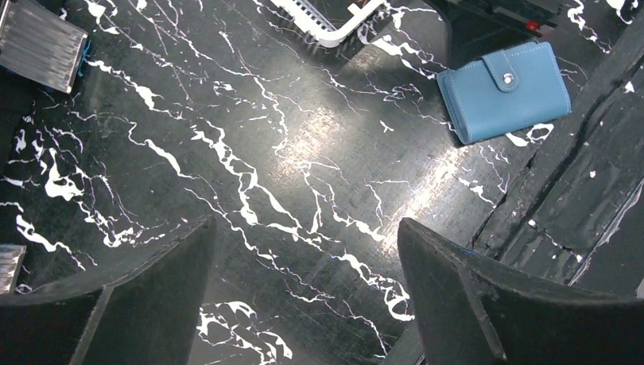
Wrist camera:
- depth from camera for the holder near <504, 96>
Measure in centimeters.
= 33.1
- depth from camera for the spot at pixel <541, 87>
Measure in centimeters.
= 33.2
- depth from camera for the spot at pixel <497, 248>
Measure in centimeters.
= 34.2
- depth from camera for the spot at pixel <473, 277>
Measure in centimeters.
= 8.4
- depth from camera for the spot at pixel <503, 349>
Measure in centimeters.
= 7.1
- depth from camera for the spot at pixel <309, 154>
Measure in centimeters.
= 34.1
